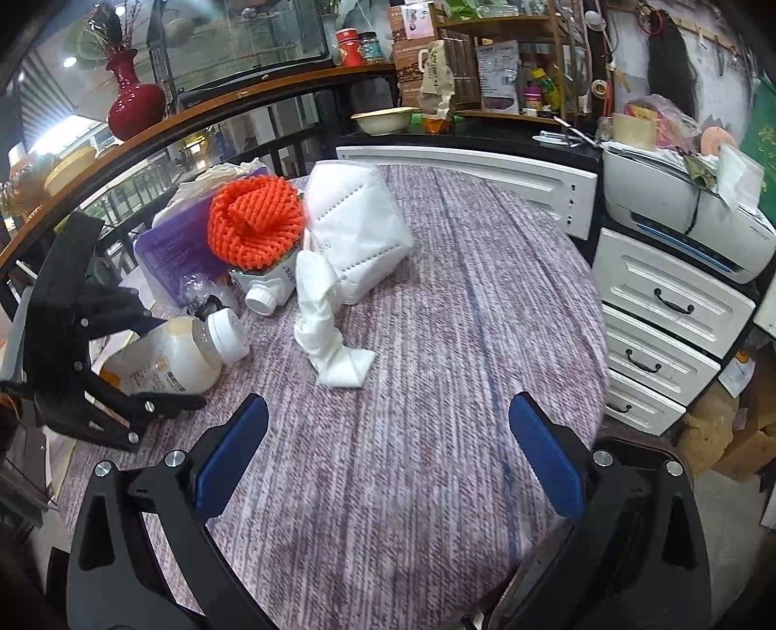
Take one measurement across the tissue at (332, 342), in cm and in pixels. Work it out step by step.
Physical span ~ 9.0 cm
Endpoints: (296, 266), (354, 387)
Apparent span = sqrt((354 - 296)**2 + (387 - 266)**2) = 134 px
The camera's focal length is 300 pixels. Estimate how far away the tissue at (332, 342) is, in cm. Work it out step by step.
Distance from the camera = focal length * physical span / apparent span = 300 * 9.0 / 134 = 20.1 cm
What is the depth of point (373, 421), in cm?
16.9
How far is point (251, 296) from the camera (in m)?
0.234
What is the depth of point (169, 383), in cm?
16.7
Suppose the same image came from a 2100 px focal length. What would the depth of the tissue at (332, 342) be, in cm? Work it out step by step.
Distance from the camera = focal length * physical span / apparent span = 2100 * 9.0 / 134 = 141.0 cm
